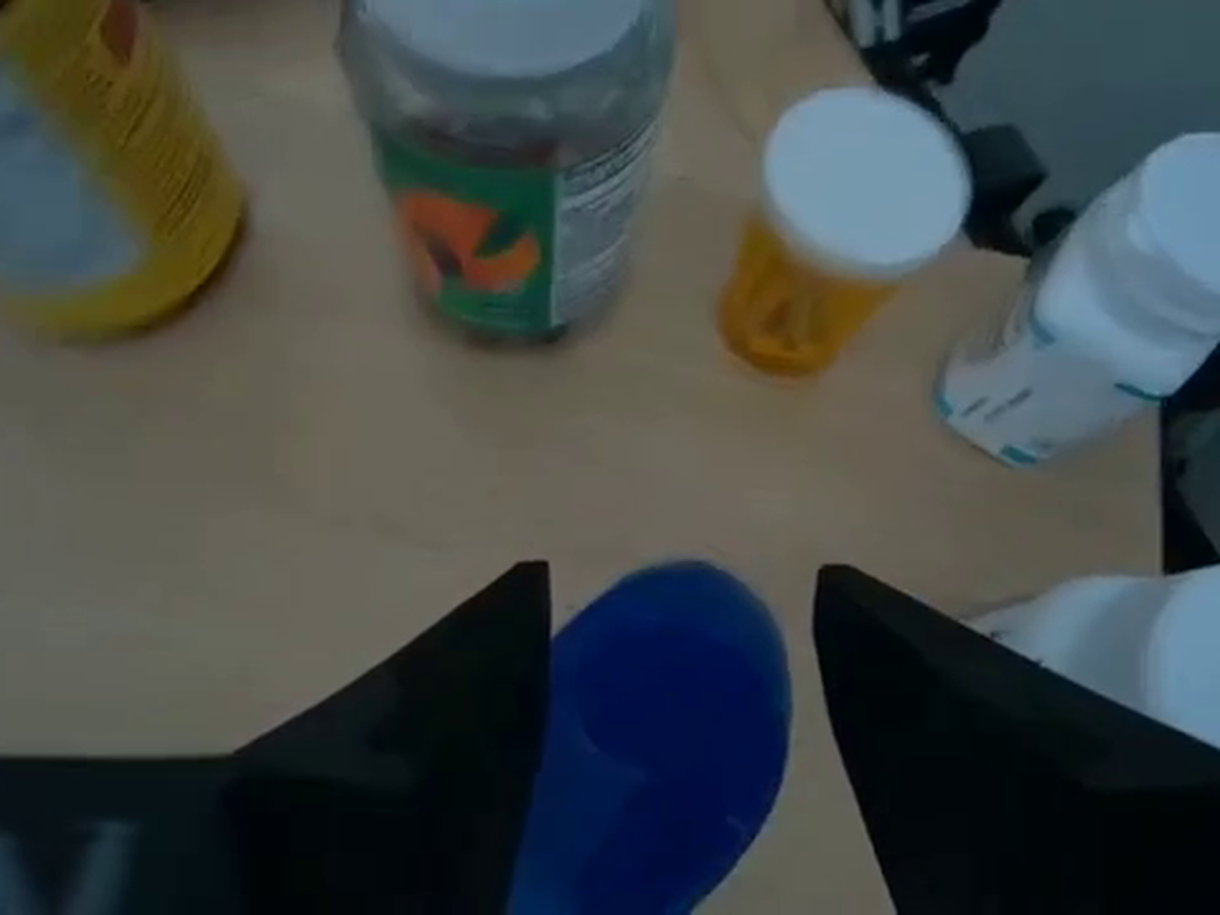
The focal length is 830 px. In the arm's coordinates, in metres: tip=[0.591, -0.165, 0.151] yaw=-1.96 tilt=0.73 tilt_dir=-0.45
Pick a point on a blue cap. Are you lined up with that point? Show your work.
Blue cap: pixel (677, 634)
Going straight down, the gripper lands at: (685, 626)
Offset right in the image ≈ -0.001 m
Offset up in the image ≈ -0.001 m
Image right, in the arm's axes = (cos(yaw), sin(yaw)) = (cos(-1.96), sin(-1.96)) = (-0.379, -0.925)
Image up, in the arm's axes = (-sin(yaw), cos(yaw)) = (0.925, -0.379)
Move = offset right × image right + offset up × image up = -0.001 × (-0.379, -0.925) + (-0.001) × (0.925, -0.379) = (-0.001, 0.001) m
Goal = tip + move = (0.591, -0.165) + (-0.001, 0.001) = (0.590, -0.164) m
Distance to move = √((-0.001)² + 0.001²) = 0.001 m
Lined up (within 0.02 m)? 0.001 < 0.02, so yes
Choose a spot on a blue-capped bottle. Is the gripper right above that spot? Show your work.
Blue-capped bottle: pixel (667, 725)
Going straight down, the gripper lands at: (685, 626)
Offset right in the image ≈ -0.003 m
Offset up in the image ≈ -0.014 m
Image right, in the arm's axes = (cos(yaw), sin(yaw)) = (cos(-1.96), sin(-1.96)) = (-0.379, -0.925)
Image up, in the arm's axes = (-sin(yaw), cos(yaw)) = (0.925, -0.379)
Move = offset right × image right + offset up × image up = -0.003 × (-0.379, -0.925) + (-0.014) × (0.925, -0.379) = (-0.012, 0.008) m
Goal = tip + move = (0.591, -0.165) + (-0.012, 0.008) = (0.579, -0.157) m
Distance to move = √((-0.012)² + 0.008²) = 0.014 m
Lined up (within 0.02 m)? 0.014 < 0.02, so yes
